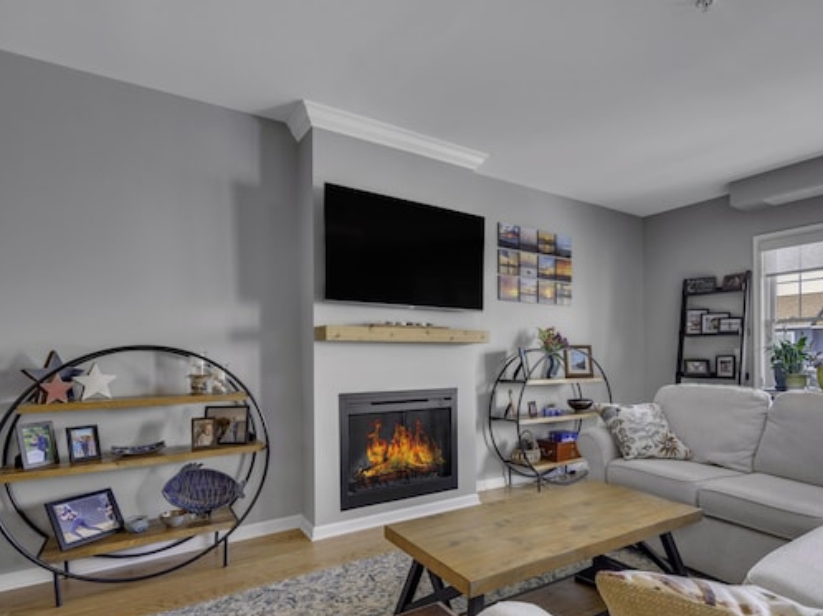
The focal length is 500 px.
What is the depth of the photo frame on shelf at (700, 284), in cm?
474.6
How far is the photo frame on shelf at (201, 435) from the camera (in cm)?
277.1
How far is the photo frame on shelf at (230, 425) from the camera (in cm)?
282.8
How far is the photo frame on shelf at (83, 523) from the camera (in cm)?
242.0
